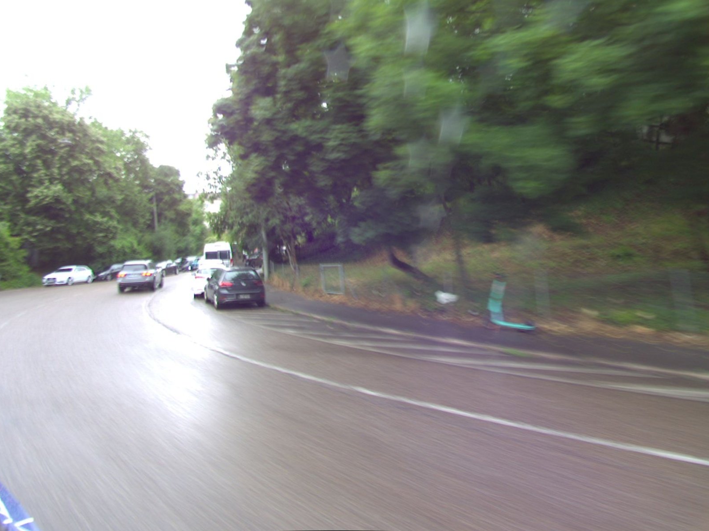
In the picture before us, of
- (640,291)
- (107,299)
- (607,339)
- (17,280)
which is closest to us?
(607,339)

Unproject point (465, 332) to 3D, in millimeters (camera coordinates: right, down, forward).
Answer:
(2528, 1480, 10152)

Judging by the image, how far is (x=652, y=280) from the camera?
11.5 m

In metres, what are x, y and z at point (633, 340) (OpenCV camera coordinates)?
(4.99, 1.31, 8.11)

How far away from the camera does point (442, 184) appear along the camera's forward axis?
10.8 m

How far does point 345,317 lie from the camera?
12883 millimetres

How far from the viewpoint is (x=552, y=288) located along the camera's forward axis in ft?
42.1

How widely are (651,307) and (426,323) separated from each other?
4.74 metres

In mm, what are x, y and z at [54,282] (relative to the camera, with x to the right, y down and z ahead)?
(-22482, 1277, 32324)

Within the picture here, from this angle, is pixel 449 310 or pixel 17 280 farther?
pixel 17 280

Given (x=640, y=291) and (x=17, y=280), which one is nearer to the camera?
(x=640, y=291)

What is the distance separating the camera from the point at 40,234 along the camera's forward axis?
3487 cm

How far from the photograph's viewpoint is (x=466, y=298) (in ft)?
36.8

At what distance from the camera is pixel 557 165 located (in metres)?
7.19

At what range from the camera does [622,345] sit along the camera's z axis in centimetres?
793

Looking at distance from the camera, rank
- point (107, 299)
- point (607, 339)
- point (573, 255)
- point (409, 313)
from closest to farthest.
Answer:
point (607, 339)
point (409, 313)
point (573, 255)
point (107, 299)

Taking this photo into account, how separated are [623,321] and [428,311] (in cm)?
457

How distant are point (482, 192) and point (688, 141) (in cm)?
363

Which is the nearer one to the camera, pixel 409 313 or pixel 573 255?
pixel 409 313

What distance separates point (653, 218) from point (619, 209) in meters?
1.71

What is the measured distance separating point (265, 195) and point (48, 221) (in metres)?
33.8

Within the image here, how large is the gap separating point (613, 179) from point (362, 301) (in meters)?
7.61

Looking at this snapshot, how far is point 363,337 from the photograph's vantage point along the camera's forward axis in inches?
415
